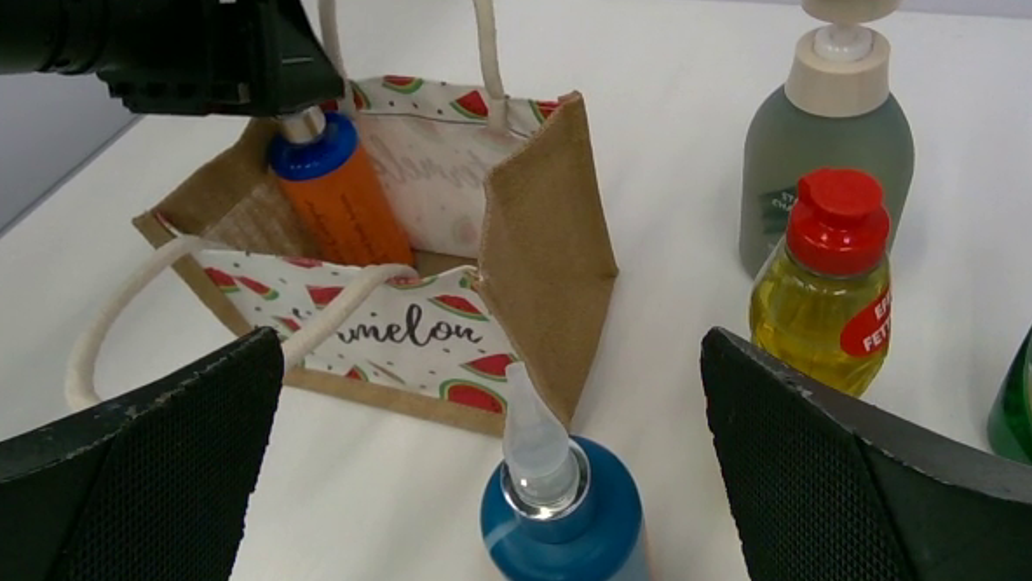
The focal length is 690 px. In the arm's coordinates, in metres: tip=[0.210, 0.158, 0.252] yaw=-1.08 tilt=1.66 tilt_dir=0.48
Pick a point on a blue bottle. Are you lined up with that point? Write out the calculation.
Blue bottle: pixel (562, 501)
Spot straight below the gripper: (542, 487)
Offset right in the picture ≈ 0.004 m
Offset up in the picture ≈ 0.001 m
Picture right, in the arm's axes = (cos(yaw), sin(yaw)) = (cos(-1.08), sin(-1.08)) = (0.471, -0.882)
Picture up, in the arm's axes = (-sin(yaw), cos(yaw)) = (0.882, 0.471)
Move = offset right * picture right + offset up * picture up = 0.004 * (0.471, -0.882) + 0.001 * (0.882, 0.471) = (0.003, -0.003) m
Target = tip + move = (0.210, 0.158) + (0.003, -0.003) = (0.213, 0.155) m
Length of the move = sqrt(0.003^2 + (-0.003)^2) = 0.004 m
Lined up (within 0.02 m)? 0.004 < 0.02, so yes
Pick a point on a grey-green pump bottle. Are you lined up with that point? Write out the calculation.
Grey-green pump bottle: pixel (837, 116)
Spot straight below the gripper: (542, 487)
Offset right in the picture ≈ 0.146 m
Offset up in the picture ≈ 0.182 m
Picture right, in the arm's axes = (cos(yaw), sin(yaw)) = (cos(-1.08), sin(-1.08)) = (0.471, -0.882)
Picture up, in the arm's axes = (-sin(yaw), cos(yaw)) = (0.882, 0.471)
Move = offset right * picture right + offset up * picture up = 0.146 * (0.471, -0.882) + 0.182 * (0.882, 0.471) = (0.229, -0.043) m
Target = tip + move = (0.210, 0.158) + (0.229, -0.043) = (0.439, 0.115) m
Length of the move = sqrt(0.229^2 + (-0.043)^2) = 0.233 m
Lined up (within 0.02 m)? 0.233 >= 0.02, so no
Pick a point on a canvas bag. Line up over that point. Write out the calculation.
Canvas bag: pixel (502, 170)
Spot straight below the gripper: (542, 487)
Offset right in the picture ≈ -0.015 m
Offset up in the picture ≈ 0.169 m
Picture right, in the arm's axes = (cos(yaw), sin(yaw)) = (cos(-1.08), sin(-1.08)) = (0.471, -0.882)
Picture up, in the arm's axes = (-sin(yaw), cos(yaw)) = (0.882, 0.471)
Move = offset right * picture right + offset up * picture up = -0.015 * (0.471, -0.882) + 0.169 * (0.882, 0.471) = (0.142, 0.093) m
Target = tip + move = (0.210, 0.158) + (0.142, 0.093) = (0.352, 0.251) m
Length of the move = sqrt(0.142^2 + 0.093^2) = 0.170 m
Already lined up (within 0.02 m)? 0.170 >= 0.02, so no
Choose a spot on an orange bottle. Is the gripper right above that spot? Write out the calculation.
Orange bottle: pixel (321, 164)
Spot straight below the gripper: (542, 487)
Offset right in the picture ≈ -0.128 m
Offset up in the picture ≈ 0.226 m
Picture right, in the arm's axes = (cos(yaw), sin(yaw)) = (cos(-1.08), sin(-1.08)) = (0.471, -0.882)
Picture up, in the arm's axes = (-sin(yaw), cos(yaw)) = (0.882, 0.471)
Move = offset right * picture right + offset up * picture up = -0.128 * (0.471, -0.882) + 0.226 * (0.882, 0.471) = (0.139, 0.219) m
Target = tip + move = (0.210, 0.158) + (0.139, 0.219) = (0.349, 0.377) m
Length of the move = sqrt(0.139^2 + 0.219^2) = 0.259 m
Lined up (within 0.02 m)? 0.259 >= 0.02, so no
